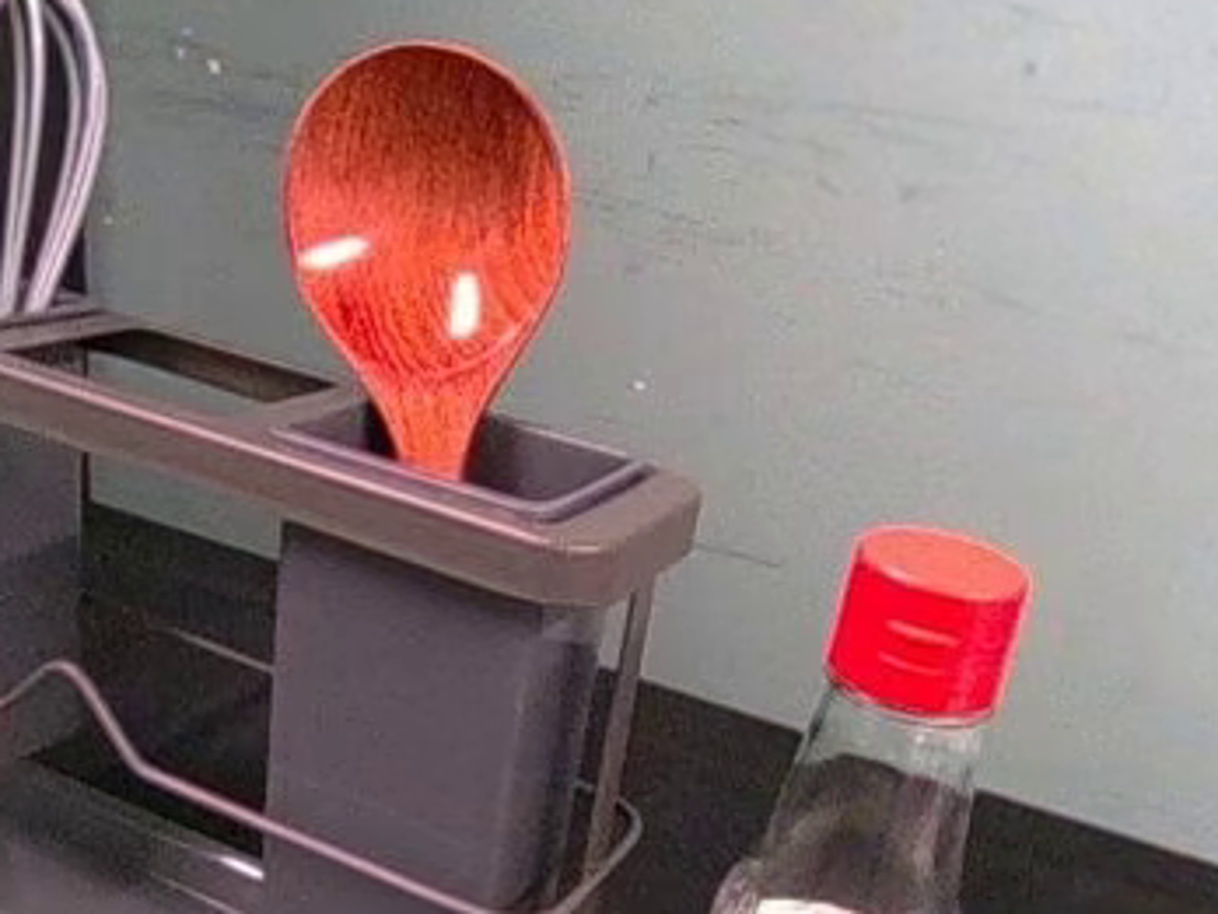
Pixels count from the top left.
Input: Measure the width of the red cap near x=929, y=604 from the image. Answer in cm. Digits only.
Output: 2.7
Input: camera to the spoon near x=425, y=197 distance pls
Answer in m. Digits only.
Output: 0.288
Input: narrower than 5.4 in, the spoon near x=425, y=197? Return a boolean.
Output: True
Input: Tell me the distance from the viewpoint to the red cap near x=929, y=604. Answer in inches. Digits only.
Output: 8.4
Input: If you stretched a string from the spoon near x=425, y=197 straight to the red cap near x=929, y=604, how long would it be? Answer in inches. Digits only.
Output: 5.5
